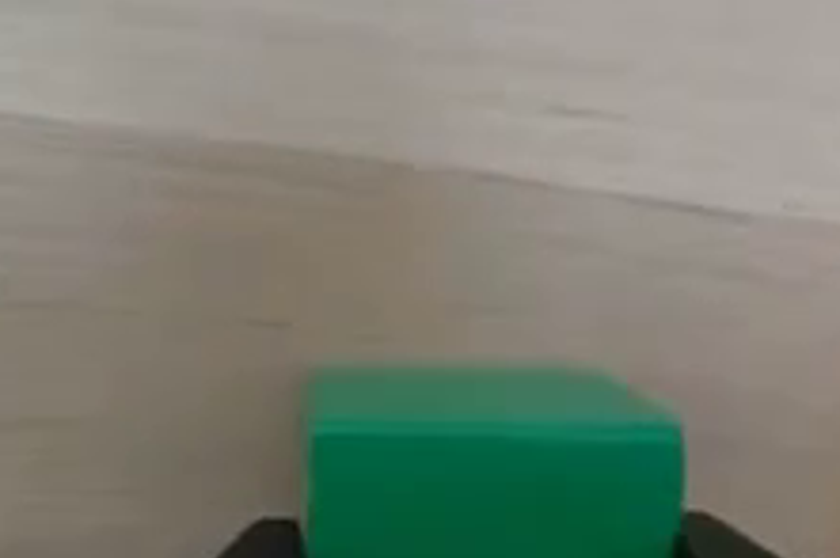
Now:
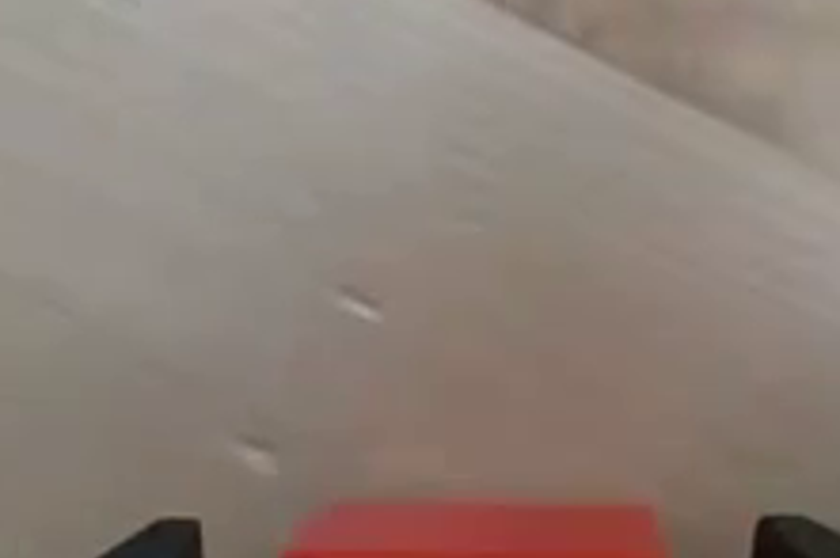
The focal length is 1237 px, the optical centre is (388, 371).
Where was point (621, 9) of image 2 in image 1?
out of view
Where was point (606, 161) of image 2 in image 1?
out of view
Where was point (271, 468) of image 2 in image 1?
out of view
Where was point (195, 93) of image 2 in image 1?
out of view
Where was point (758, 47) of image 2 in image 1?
out of view
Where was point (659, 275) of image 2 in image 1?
out of view
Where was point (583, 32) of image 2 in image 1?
out of view
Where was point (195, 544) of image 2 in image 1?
on the gripper
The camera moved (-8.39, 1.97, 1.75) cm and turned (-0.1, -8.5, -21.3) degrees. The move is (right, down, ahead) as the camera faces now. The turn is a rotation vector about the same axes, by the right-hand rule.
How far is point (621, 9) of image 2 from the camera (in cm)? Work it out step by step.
Match in image 1: out of view, so can't triangulate
Estimated depth ~ 11.7 cm
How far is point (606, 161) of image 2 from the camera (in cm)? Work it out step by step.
Match in image 1: out of view, so can't triangulate
Estimated depth ~ 11.9 cm
